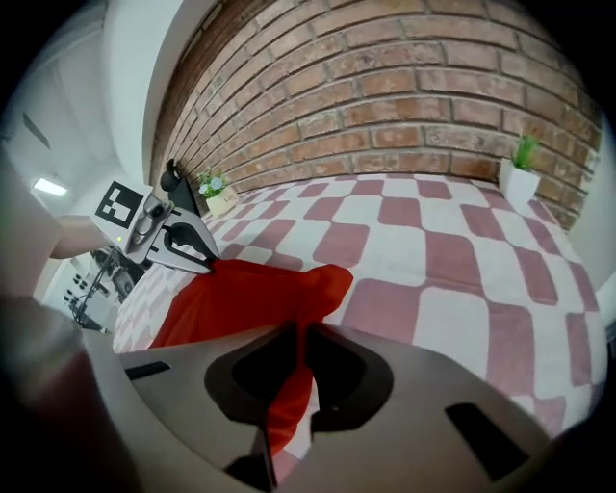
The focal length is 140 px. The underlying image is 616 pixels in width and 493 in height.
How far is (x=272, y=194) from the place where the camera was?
0.45 meters

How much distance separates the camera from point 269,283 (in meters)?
0.15

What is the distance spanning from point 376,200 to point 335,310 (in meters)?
0.21

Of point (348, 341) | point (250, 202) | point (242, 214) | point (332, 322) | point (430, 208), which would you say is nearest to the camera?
point (348, 341)

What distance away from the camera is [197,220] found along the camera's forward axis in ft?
0.66

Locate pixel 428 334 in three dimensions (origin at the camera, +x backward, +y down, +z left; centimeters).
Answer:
(-8.8, 6.9, -10.2)

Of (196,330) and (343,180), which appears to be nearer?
(196,330)

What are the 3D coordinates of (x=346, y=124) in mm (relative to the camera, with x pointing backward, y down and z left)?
(-272, -299, -98)

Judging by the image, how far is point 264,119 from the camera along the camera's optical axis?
34.2 cm

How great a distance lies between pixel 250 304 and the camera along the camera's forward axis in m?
0.15

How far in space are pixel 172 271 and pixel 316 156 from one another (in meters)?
0.54

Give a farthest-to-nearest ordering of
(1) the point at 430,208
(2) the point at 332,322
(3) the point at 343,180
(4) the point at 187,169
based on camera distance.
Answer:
(4) the point at 187,169, (3) the point at 343,180, (1) the point at 430,208, (2) the point at 332,322

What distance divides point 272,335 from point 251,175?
0.62m

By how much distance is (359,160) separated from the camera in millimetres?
322

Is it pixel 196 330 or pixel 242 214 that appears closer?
pixel 196 330

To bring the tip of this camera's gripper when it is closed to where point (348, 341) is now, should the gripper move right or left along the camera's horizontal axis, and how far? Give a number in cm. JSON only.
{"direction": "right", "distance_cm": 3.2}

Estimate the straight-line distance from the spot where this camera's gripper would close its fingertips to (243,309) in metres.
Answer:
0.07

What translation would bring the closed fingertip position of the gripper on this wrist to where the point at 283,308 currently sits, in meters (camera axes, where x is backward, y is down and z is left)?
(-0.032, 0.004, 0.014)

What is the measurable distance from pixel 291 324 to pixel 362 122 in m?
0.40

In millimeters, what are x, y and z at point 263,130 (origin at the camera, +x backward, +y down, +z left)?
(-372, -382, 130)

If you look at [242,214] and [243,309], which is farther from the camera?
[242,214]

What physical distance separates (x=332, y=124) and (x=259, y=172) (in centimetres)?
33.4

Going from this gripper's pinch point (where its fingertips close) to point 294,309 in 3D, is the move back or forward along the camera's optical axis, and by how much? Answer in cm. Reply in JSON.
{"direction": "forward", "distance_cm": 2.7}

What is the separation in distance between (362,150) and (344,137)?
2.21 inches

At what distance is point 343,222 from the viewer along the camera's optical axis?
226 millimetres

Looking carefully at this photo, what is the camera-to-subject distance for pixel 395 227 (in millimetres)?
181

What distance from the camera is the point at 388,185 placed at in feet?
0.87
